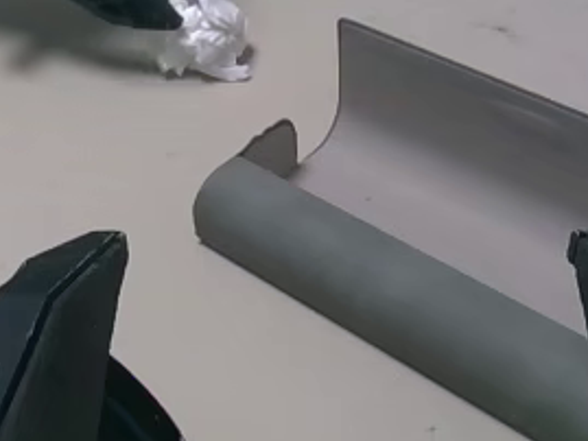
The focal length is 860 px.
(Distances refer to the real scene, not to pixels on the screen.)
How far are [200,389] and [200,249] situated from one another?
0.057m

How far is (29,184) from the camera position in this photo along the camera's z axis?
0.305m

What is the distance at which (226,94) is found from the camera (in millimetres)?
359

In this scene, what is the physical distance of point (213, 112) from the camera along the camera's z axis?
0.348 meters

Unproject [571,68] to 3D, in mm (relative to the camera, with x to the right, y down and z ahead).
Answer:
(125, -69, 392)

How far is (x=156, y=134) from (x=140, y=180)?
0.028 meters

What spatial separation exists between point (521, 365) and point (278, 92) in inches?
6.73

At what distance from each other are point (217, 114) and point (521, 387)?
16.9cm

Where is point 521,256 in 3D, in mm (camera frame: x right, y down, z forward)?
(76, 12, 293)

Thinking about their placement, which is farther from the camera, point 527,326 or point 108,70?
point 108,70

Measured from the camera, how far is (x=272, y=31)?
1.313ft

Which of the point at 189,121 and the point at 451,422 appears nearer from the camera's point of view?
the point at 451,422

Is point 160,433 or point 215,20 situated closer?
point 160,433

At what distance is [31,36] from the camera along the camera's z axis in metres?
0.384

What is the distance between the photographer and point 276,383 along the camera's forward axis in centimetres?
24.8

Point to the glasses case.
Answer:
(492, 263)

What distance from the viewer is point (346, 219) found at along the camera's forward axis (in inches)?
10.44

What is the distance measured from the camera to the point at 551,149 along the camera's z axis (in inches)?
11.22
